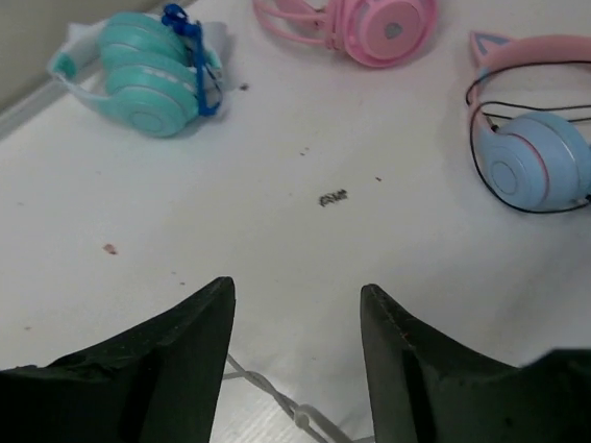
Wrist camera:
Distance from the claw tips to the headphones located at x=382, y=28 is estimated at 34.1 cm.
